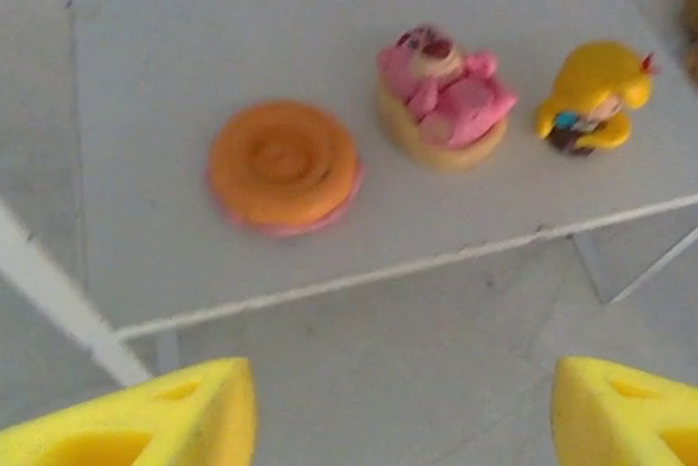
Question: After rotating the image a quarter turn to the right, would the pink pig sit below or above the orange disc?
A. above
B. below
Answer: B

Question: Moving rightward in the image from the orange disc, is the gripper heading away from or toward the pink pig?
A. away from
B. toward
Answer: B

